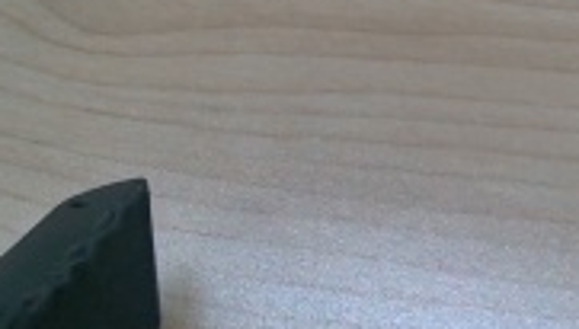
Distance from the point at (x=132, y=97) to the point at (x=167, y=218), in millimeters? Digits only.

26

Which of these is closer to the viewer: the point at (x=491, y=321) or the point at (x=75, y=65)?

point at (x=491, y=321)

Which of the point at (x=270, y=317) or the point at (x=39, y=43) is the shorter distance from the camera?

point at (x=270, y=317)

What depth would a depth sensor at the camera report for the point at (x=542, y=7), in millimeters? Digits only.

132

